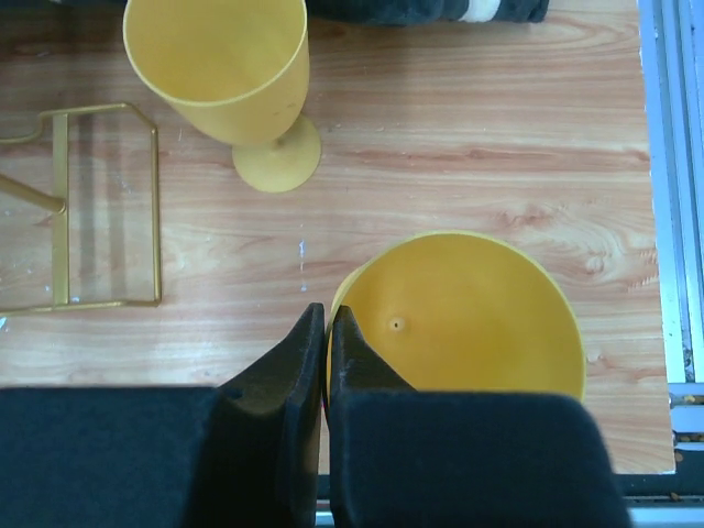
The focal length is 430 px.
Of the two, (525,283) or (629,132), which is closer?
(525,283)

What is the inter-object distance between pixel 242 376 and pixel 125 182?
1.089ft

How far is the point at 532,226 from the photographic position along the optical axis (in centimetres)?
35.1

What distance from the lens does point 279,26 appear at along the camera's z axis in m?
0.238

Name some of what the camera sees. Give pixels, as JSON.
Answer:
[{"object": "thin gold wire rack", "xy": [156, 209]}, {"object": "yellow plastic wine glass", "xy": [462, 320]}]

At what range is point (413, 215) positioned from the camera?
353mm

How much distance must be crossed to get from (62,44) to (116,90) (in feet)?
0.217

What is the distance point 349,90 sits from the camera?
1.196 ft

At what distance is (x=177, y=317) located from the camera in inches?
13.66

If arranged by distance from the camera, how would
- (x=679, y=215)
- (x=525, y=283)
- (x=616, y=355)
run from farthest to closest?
(x=679, y=215)
(x=616, y=355)
(x=525, y=283)

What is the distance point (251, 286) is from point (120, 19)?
0.265 meters

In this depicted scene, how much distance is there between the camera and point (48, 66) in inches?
14.56

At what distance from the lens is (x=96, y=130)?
14.32 inches

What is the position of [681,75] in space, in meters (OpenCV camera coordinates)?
(0.307, -0.172, 0.391)

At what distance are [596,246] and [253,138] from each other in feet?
0.935

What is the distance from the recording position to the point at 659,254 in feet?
1.158

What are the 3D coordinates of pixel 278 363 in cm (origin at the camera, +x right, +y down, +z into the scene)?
(-1.5, 2.2, 9.3)
